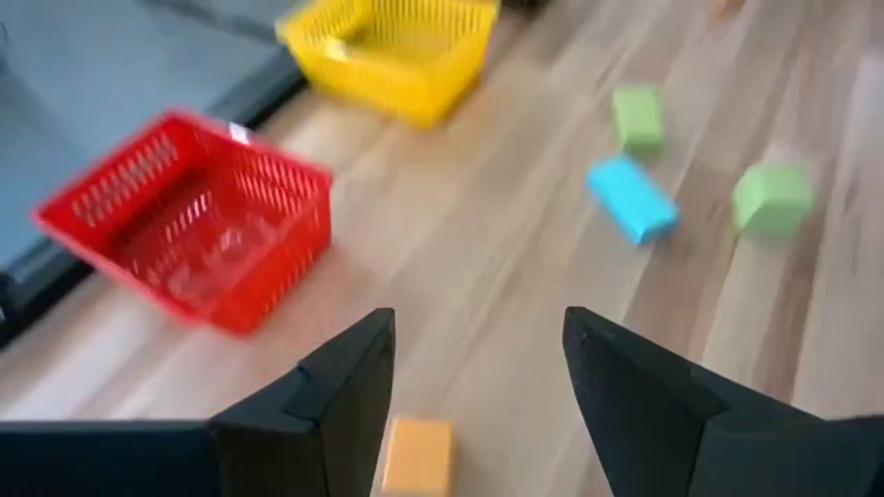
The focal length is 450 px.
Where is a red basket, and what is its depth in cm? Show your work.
Location: (195, 216)
Opposite edges: (108, 157), (302, 275)
Apparent size = √((302 - 108)² + (275 - 157)²) = 227 px
Real size ≈ 15.1 cm
Depth = focal length · real size / apparent size = 450 · 15.1 / 227 = 29.9 cm
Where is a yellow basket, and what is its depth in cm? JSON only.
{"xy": [397, 76], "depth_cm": 32.8}
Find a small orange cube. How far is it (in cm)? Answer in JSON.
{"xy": [419, 468], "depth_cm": 19.7}
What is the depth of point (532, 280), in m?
0.28
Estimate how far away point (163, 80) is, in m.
1.70
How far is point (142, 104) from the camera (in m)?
1.61
